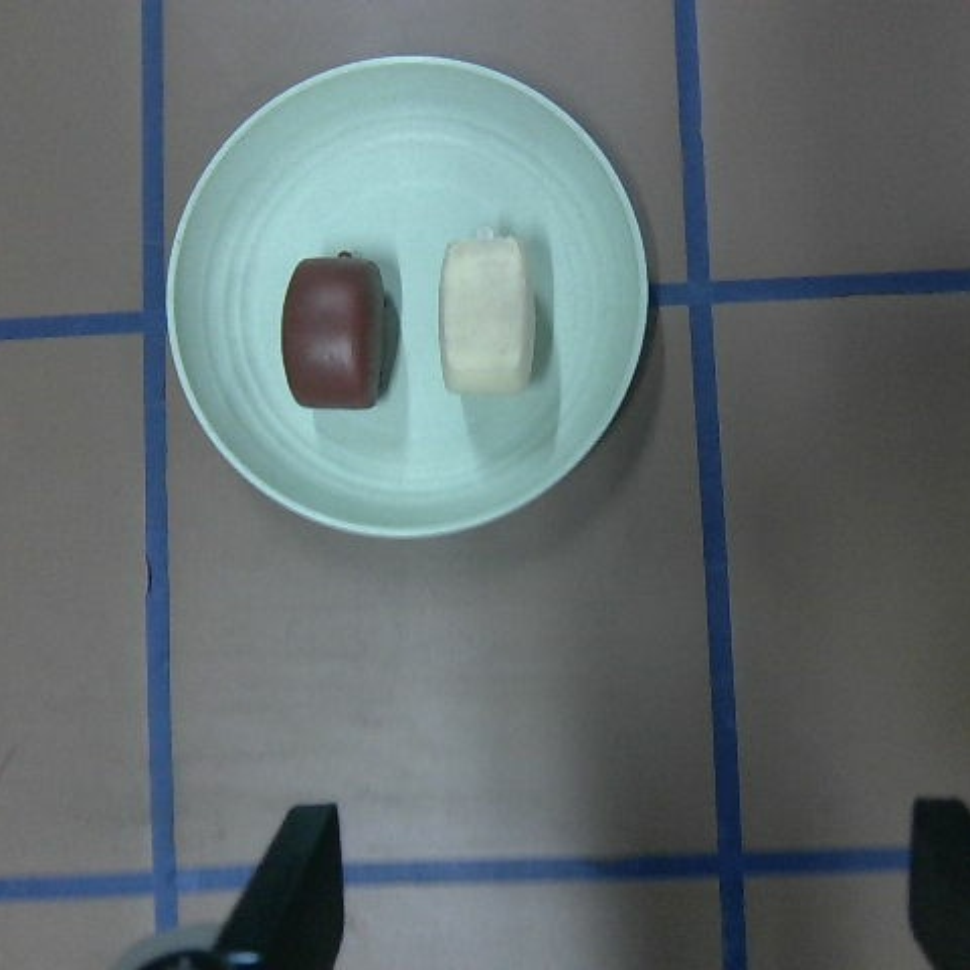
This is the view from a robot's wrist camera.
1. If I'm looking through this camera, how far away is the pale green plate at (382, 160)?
0.413 m
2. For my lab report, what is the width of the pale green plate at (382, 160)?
0.200 m
